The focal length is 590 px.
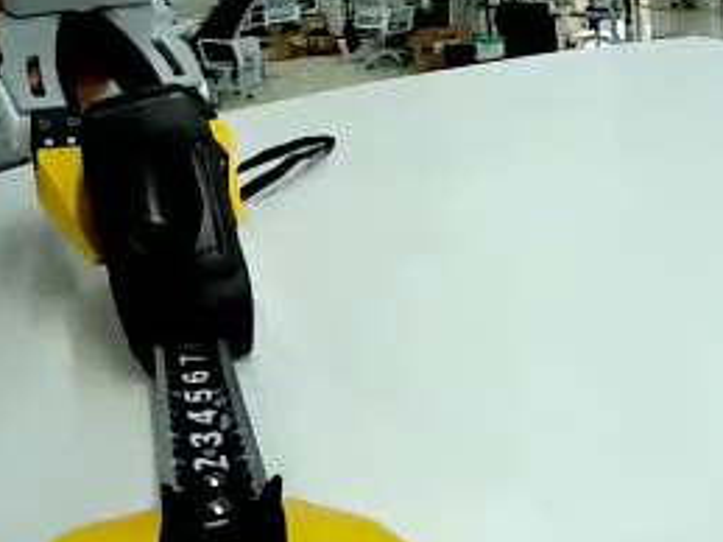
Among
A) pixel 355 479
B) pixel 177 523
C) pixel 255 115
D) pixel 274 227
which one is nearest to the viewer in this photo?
pixel 177 523

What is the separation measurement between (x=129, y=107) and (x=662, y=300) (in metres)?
0.197

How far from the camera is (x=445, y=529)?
0.407 ft

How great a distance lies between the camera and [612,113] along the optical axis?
1.415 ft

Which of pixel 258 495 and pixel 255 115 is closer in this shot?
pixel 258 495

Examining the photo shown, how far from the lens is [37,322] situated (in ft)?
0.717

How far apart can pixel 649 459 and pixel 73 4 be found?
277 mm

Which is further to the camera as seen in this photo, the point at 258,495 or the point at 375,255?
the point at 375,255

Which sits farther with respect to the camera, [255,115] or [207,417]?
[255,115]

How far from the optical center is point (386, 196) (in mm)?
308

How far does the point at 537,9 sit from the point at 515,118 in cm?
412.0

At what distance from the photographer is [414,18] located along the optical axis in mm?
4481

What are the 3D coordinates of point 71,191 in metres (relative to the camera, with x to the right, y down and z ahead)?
(-0.106, -0.029, 0.199)

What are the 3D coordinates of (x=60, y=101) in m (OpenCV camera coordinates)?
(-0.122, -0.070, 0.214)

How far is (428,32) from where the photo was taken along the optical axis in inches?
166.87

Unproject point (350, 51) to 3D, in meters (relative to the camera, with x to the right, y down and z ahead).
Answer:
(-0.047, -1.923, 5.001)

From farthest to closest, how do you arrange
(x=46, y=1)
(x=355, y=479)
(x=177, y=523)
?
1. (x=46, y=1)
2. (x=355, y=479)
3. (x=177, y=523)

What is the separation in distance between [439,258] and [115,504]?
15.7 cm

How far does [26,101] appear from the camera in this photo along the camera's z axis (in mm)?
207

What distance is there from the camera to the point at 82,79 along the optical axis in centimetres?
24.3

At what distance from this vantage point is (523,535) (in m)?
0.120

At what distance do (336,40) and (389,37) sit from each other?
2.678 feet

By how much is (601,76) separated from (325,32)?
16.524 feet
